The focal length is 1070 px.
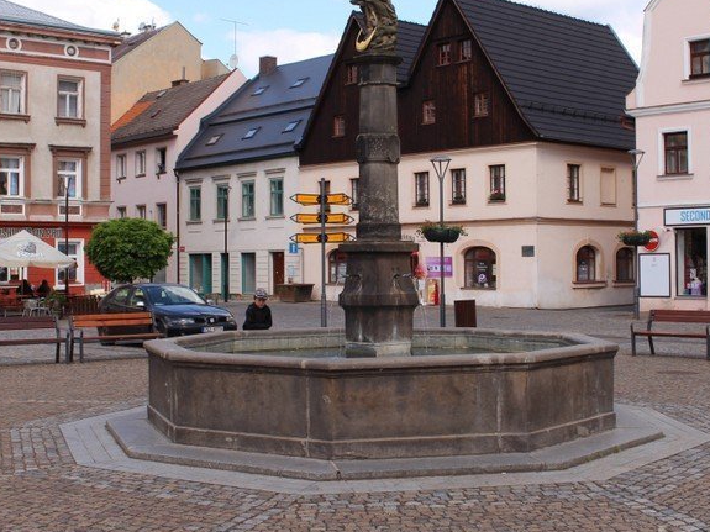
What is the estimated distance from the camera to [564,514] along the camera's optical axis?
7614 millimetres

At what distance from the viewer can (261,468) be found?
8.91 metres

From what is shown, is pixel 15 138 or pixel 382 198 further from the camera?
pixel 15 138

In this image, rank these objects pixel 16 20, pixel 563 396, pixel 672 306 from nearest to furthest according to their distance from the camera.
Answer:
pixel 563 396 < pixel 672 306 < pixel 16 20

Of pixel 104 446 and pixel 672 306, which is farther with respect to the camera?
pixel 672 306

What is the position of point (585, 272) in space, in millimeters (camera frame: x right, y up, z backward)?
(8935, -236, -41254)

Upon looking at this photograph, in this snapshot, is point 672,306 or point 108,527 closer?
point 108,527

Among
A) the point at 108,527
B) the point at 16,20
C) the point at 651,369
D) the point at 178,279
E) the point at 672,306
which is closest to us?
the point at 108,527

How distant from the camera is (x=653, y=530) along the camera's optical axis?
7.15 meters

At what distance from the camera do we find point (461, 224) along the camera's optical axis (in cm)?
4195

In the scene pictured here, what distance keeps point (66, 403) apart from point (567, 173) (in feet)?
97.0

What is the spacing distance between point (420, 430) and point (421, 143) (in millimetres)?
35226

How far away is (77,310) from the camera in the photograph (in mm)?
36130

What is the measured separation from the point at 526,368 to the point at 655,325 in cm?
2006

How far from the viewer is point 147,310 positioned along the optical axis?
24.1 m

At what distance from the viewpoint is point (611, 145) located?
4192 centimetres

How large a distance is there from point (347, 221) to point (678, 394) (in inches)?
276

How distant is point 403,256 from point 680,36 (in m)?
27.1

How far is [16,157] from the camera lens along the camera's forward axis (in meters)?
43.4

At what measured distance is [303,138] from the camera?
48.6 meters

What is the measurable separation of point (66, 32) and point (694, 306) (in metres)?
27.1

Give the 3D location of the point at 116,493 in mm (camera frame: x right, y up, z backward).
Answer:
(-1879, -1791, -8464)

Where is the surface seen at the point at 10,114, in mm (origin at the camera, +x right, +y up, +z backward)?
(-13848, 6110, -42956)
